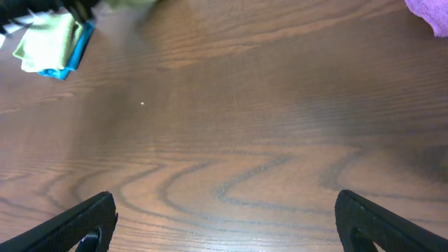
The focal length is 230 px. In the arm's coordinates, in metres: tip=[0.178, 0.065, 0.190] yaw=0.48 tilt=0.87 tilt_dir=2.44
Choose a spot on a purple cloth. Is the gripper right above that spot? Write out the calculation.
Purple cloth: pixel (437, 16)
Where the gripper would land: (293, 210)
Offset right in the image: about 0.181 m
Offset up in the image: about 0.205 m
Image right, in the arm's axes = (cos(yaw), sin(yaw)) = (cos(0.48), sin(0.48)) = (0.887, 0.462)
Image up, in the arm's axes = (-sin(yaw), cos(yaw)) = (-0.462, 0.887)
Move = offset right * image right + offset up * image up = 0.181 * (0.887, 0.462) + 0.205 * (-0.462, 0.887) = (0.066, 0.265) m
Target = tip + move = (0.178, 0.065) + (0.066, 0.265) = (0.244, 0.330) m
Length of the move = sqrt(0.066^2 + 0.265^2) = 0.273 m
Lined up (within 0.02 m)? 0.273 >= 0.02, so no
